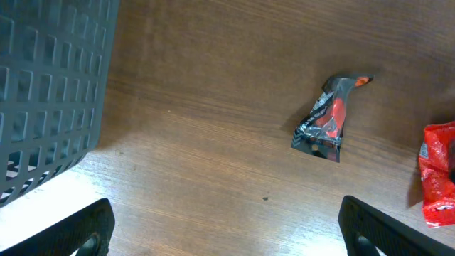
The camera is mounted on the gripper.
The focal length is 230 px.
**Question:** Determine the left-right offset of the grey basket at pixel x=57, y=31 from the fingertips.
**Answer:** Approximately 6.6 in to the left.

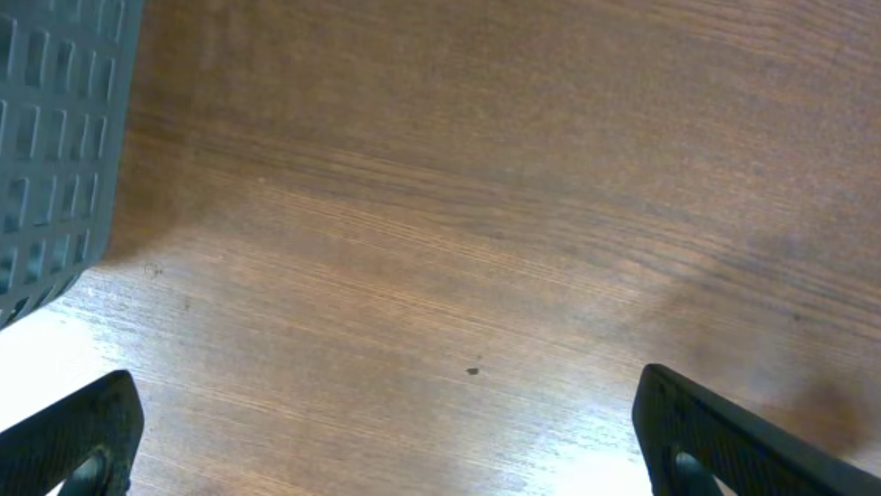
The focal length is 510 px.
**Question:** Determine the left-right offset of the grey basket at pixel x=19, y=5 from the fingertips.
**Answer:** Approximately 6.6 in to the left.

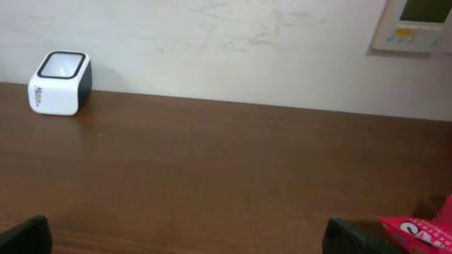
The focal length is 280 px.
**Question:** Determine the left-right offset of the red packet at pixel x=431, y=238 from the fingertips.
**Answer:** Approximately 9.2 in to the right.

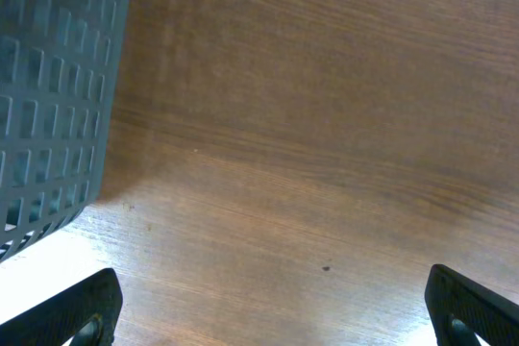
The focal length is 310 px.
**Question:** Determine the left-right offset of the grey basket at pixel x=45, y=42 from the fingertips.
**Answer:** Approximately 6.6 in to the left.

